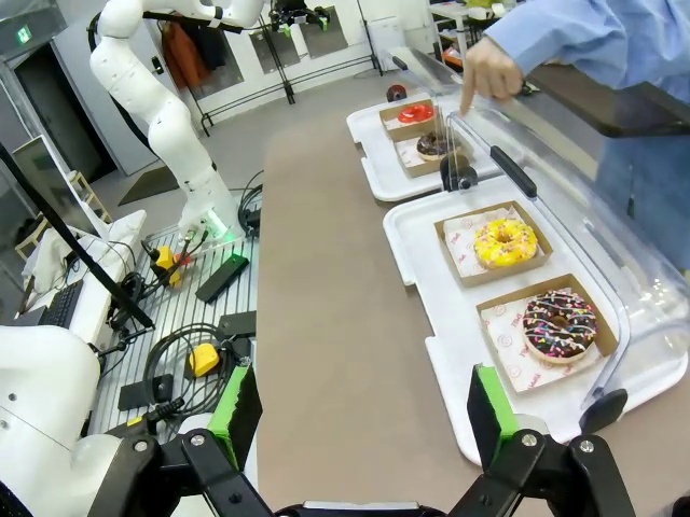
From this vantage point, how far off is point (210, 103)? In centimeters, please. Approximately 415.3 centimeters.
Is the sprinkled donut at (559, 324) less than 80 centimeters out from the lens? yes
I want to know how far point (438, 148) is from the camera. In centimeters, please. Point (438, 148) sits about 76.2 centimeters away.
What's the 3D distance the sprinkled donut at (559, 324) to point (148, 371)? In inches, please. Around 31.3 inches, point to point.
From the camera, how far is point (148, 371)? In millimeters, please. The camera is 767 millimeters from point (148, 371).
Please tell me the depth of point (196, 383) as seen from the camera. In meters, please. 0.729 meters or so.
